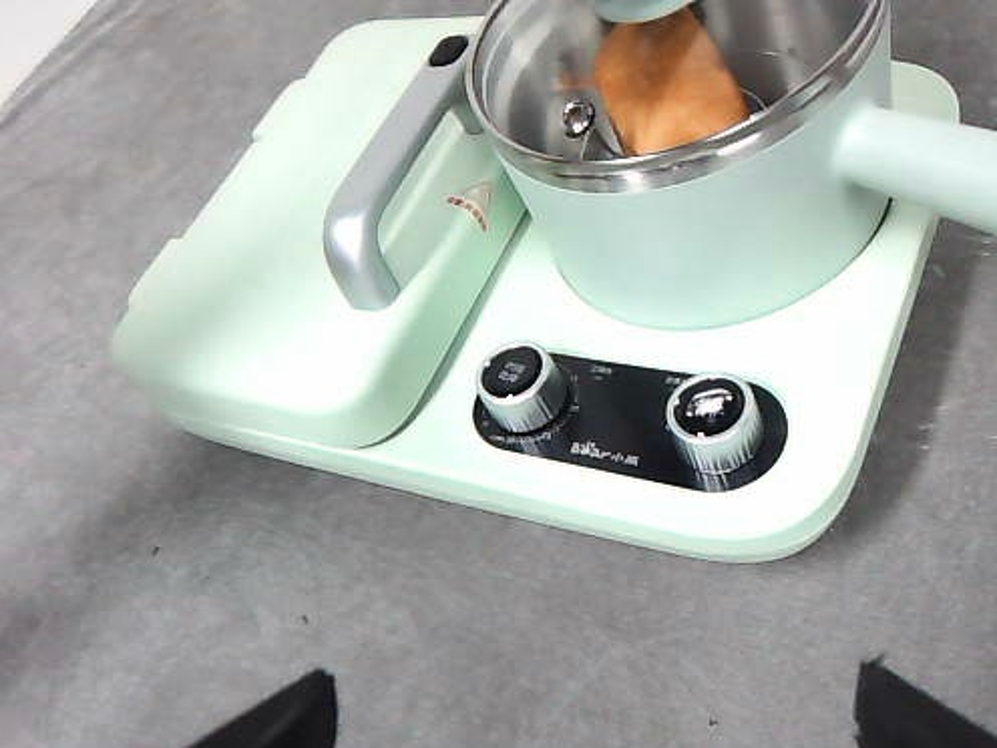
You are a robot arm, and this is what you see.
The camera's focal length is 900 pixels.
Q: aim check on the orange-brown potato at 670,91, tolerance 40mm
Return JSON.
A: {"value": false}
